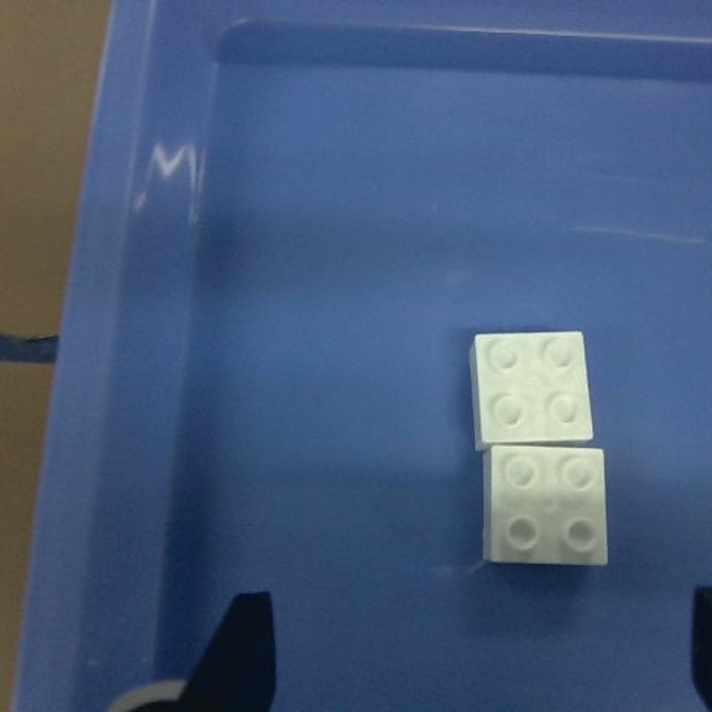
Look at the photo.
fingers to the block seen at [545, 493] how far
(Unit: centimetres)
6.4 cm
How should the TCP move, along its own three axes, to reach the blue tray seen at [337, 189], in centimetres?
left by 4.6 cm, up by 10.9 cm, forward by 10.6 cm
